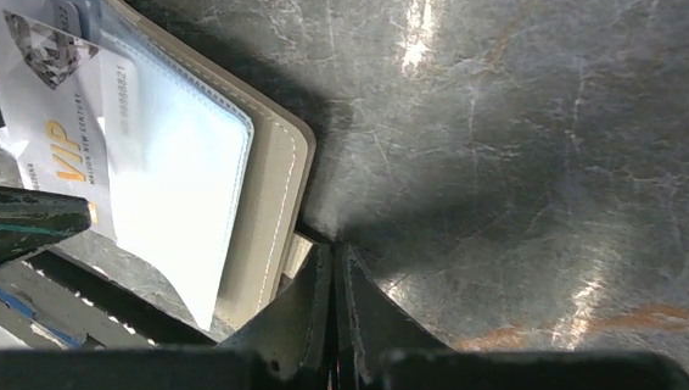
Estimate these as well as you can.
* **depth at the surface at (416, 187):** 5.0 in
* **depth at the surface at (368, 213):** 5.5 in
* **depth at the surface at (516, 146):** 4.3 in
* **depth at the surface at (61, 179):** 7.3 in
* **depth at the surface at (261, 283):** 6.6 in
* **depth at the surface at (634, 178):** 3.9 in
